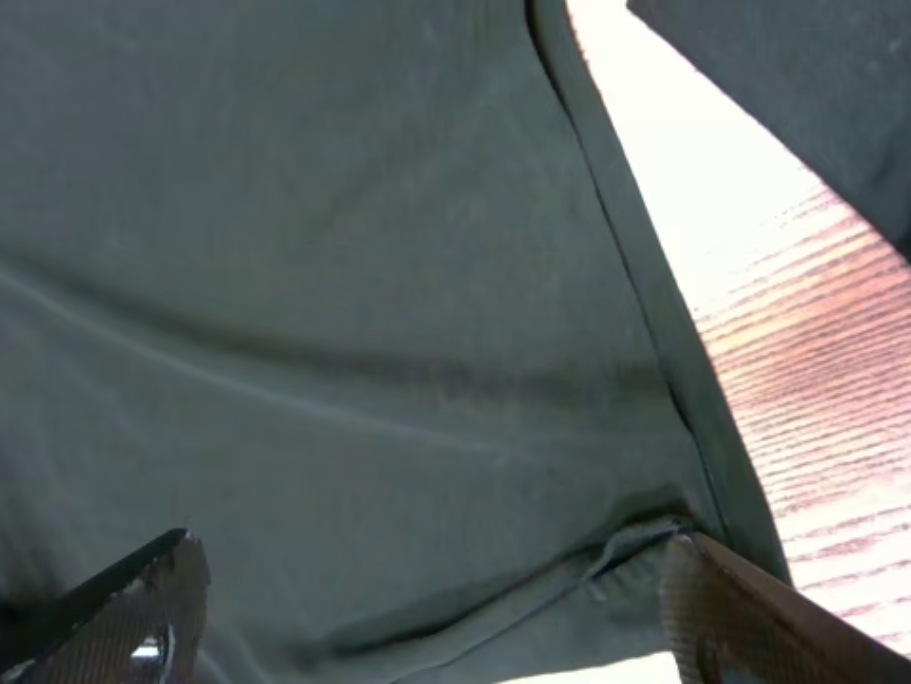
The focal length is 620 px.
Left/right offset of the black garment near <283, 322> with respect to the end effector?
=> Left by 69 mm
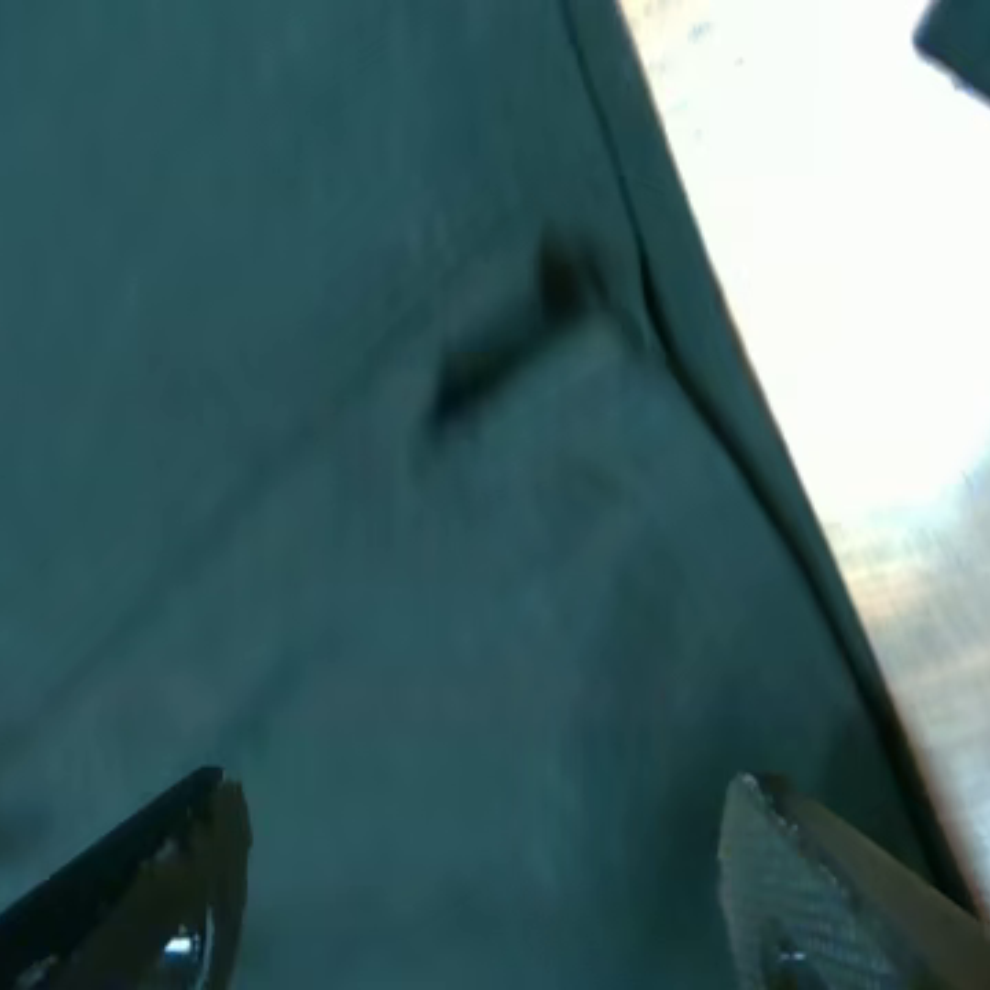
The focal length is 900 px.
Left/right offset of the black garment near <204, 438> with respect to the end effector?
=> Left by 68 mm
